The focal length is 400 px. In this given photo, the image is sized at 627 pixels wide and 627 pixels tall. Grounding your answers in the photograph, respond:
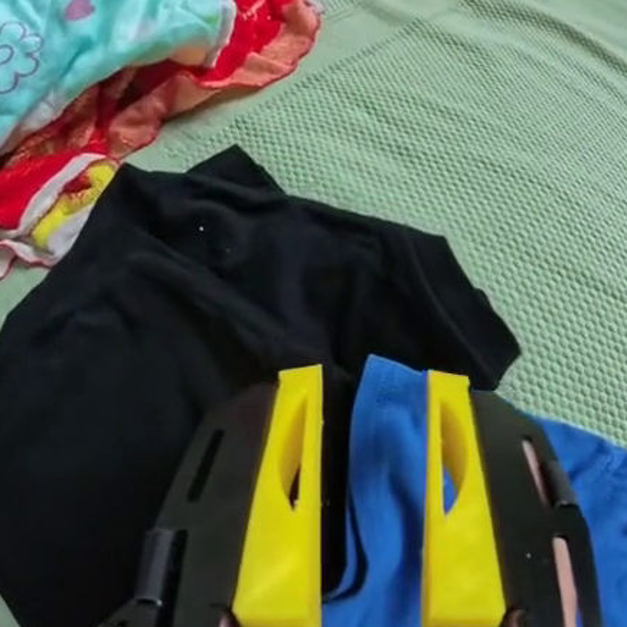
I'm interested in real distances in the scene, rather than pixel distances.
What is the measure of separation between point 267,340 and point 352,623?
6.14 inches

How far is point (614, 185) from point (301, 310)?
29.0cm

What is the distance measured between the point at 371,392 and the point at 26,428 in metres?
0.225

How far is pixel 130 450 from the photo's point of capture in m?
0.214

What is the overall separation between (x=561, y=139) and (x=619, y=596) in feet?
1.223

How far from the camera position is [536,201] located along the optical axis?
28.2 centimetres

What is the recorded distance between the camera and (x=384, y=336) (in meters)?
0.216

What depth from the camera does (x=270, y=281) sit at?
9.52 inches

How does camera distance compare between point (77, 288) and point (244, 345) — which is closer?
point (244, 345)

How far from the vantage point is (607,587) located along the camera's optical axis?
0.169 metres

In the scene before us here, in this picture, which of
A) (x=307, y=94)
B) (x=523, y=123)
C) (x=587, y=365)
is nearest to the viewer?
(x=587, y=365)

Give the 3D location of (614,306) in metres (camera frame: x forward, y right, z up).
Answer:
(0.241, 0.216, 0.014)

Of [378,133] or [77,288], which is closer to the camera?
[77,288]

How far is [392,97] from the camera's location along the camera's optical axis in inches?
13.74

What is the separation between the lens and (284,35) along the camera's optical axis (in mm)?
403

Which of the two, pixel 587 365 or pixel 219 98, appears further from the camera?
pixel 219 98

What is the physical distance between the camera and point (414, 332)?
21.1cm

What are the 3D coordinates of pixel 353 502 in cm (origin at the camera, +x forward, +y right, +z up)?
(17.1, 1.7, -8.6)

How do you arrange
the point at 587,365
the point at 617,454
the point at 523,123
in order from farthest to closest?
the point at 523,123 → the point at 587,365 → the point at 617,454

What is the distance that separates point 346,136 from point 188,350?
0.747 feet

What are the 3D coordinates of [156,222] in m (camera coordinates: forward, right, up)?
(0.268, -0.107, 0.064)

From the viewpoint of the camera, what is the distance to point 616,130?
303mm

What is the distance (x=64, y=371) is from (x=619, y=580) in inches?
15.31
